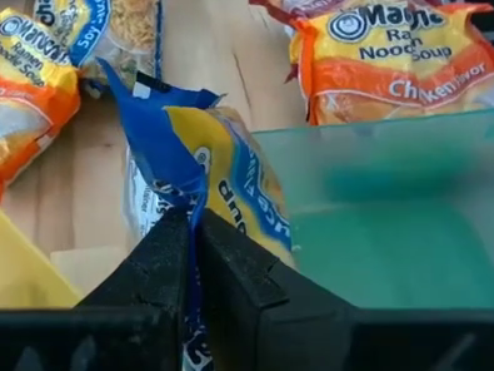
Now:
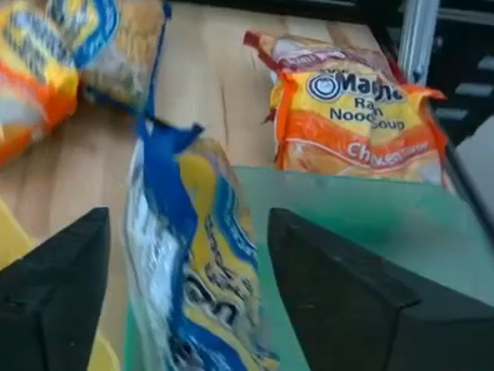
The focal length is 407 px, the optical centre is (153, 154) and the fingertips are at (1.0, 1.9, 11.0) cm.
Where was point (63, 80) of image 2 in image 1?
[60, 79]
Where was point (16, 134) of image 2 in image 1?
[22, 145]
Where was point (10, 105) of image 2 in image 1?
[10, 116]
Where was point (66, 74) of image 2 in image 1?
[63, 72]
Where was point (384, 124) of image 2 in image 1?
[427, 54]
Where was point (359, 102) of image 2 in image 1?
[392, 34]
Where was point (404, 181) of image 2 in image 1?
[464, 112]
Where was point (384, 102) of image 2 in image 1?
[422, 29]
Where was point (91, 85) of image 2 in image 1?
[93, 79]
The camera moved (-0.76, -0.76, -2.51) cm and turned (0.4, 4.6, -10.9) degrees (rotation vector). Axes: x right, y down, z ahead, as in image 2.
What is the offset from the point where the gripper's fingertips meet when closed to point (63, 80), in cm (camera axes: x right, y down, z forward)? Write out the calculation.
Match in image 1: (60, 79)
Lens distortion: small
Corrected for the turn = (60, 79) rotated by (-0.4, -4.6, 10.9) degrees = (41, 61)
Parallax in x = 41 − 63 = -22 px
Pixels from centre = 41 − 153 = -112 px
Depth = (focal length × move right − pixels from centre × move ahead) / parallax = (407 × (-0.76) − (-112) × (-2.51)) / (-22) = (-309.32 − 281.12) / (-22) = -590.44 / (-22) = 26.8 cm
Right of the camera = (x − centre x) × depth / focal length = (63 − 153) × 26.8 / 407 = -5.9 cm
Down from the camera = (y − centre y) × depth / focal length = (80 − 154) × 26.8 / 407 = -4.9 cm
From the fingertips = (right, down, depth) − fingertips = (-5.9, -4.9, 26.8) − (1.0, 1.9, 11.0) = (-6.9, -6.8, 15.8) cm
Between the fingers? no
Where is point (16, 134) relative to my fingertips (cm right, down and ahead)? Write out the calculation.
Match in image 1: (22, 145)
Lens distortion: small
Corrected for the turn = (22, 145) rotated by (-0.4, -4.6, 10.9) degrees = (-11, 119)
Parallax in x = -11 − 16 = -27 px
Pixels from centre = -11 − 153 = -164 px
Depth = (focal length × move right − pixels from centre × move ahead) / parallax = (407 × (-0.76) − (-164) × (-2.51)) / (-27) = (-309.32 − 411.64) / (-27) = -720.96 / (-27) = 26.7 cm
Right of the camera = (x − centre x) × depth / focal length = (16 − 153) × 26.7 / 407 = -9.0 cm
Down from the camera = (y − centre y) × depth / focal length = (134 − 154) × 26.7 / 407 = -1.3 cm
From the fingertips = (right, down, depth) − fingertips = (-9.0, -1.3, 26.7) − (1.0, 1.9, 11.0) = (-10.0, -3.2, 15.7) cm
Between the fingers? no
